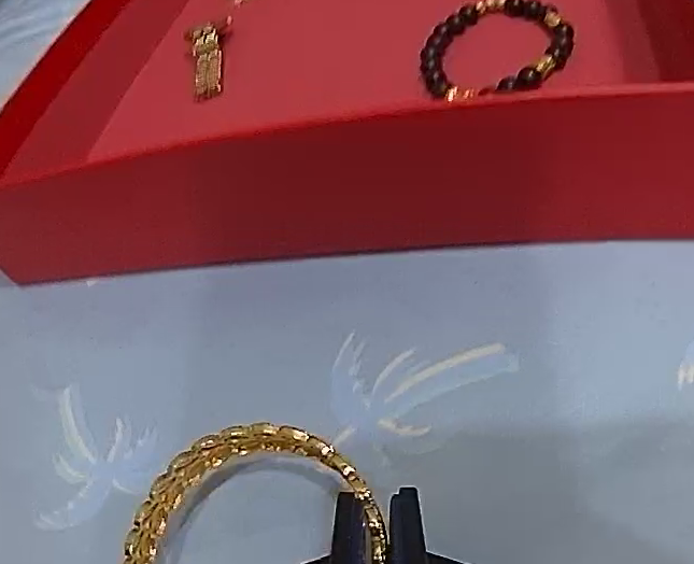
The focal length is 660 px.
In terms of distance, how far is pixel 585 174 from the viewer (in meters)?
0.148

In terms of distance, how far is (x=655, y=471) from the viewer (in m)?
0.123

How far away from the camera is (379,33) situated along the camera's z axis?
263mm

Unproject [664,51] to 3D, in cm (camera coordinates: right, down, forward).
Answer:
(10.4, -7.9, 19.5)

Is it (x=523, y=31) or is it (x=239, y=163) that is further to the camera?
(x=523, y=31)

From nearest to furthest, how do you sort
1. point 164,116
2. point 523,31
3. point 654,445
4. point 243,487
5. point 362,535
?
point 362,535 < point 654,445 < point 243,487 < point 523,31 < point 164,116

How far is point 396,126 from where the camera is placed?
0.483ft

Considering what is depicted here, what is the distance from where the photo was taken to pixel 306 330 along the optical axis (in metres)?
0.176

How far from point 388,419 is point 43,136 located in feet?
0.628

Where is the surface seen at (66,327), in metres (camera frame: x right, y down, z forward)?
(-0.094, 0.014, 0.209)

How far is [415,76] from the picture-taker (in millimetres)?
235

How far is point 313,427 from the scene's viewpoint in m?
0.156

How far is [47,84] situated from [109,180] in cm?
11.2

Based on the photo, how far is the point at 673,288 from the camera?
150mm

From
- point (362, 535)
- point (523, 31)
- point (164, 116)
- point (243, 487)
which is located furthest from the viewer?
point (164, 116)

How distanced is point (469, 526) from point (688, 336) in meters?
0.068

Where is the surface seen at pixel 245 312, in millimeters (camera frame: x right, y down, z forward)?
(-29, 8, 187)

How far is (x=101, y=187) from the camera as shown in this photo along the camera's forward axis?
0.181 meters

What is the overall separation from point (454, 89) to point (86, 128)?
0.163 meters

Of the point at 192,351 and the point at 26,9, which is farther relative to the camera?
the point at 26,9

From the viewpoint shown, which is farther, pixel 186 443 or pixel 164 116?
pixel 164 116

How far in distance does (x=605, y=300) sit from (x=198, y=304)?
0.376 feet
